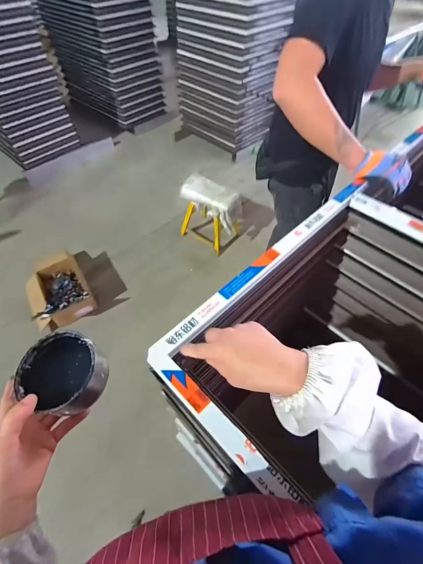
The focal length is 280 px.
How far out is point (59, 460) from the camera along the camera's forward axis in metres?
1.132

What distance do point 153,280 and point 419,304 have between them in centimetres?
130.5

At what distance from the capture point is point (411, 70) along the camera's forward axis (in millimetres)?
974

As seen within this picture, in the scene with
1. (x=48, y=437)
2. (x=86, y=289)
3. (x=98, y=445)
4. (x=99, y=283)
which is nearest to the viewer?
(x=48, y=437)

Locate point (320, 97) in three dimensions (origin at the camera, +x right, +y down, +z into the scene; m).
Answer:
(0.255, -0.432, 0.653)

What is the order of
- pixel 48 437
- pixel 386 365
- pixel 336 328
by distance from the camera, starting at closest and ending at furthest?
1. pixel 48 437
2. pixel 386 365
3. pixel 336 328

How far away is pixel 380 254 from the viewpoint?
718mm

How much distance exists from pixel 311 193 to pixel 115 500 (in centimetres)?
160.6

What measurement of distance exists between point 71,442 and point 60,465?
0.270 ft

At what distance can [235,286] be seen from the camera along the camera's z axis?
50.4 centimetres

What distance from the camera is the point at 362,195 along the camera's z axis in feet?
2.191

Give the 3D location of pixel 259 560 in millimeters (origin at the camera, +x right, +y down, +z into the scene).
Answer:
(37, 213, 214)

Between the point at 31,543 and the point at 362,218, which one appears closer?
the point at 31,543

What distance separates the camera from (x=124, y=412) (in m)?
1.397

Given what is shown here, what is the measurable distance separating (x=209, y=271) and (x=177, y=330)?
1600mm

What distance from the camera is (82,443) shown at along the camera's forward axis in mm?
1225

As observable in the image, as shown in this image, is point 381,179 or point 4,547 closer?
point 4,547

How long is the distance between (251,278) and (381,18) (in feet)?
2.702

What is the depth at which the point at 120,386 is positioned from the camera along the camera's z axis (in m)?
1.393

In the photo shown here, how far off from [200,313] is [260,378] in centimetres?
19.5

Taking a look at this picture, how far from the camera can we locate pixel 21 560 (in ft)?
0.943

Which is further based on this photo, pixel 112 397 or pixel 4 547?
pixel 112 397

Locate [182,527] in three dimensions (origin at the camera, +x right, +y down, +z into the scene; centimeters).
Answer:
(-2.7, 22.8, 25.9)
